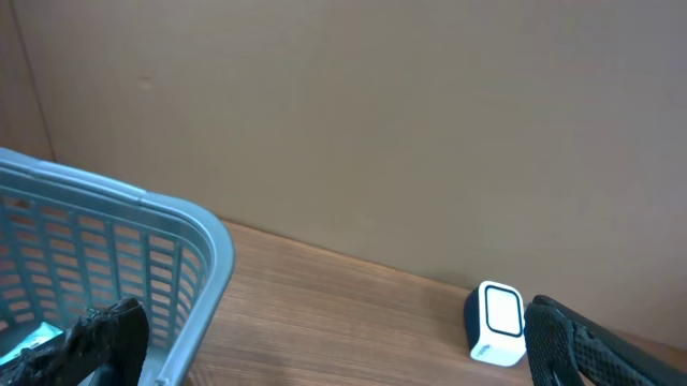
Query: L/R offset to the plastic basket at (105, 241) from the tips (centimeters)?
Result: Close to 23.8 cm to the left.
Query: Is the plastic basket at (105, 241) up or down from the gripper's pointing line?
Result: Move down.
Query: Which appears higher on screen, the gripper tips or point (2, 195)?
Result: Point (2, 195) is higher in the image.
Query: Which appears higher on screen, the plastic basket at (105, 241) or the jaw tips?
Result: In the image, the plastic basket at (105, 241) appears higher than the jaw tips.
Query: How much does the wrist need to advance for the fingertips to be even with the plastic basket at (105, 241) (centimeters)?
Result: Looks like 21.7 cm.
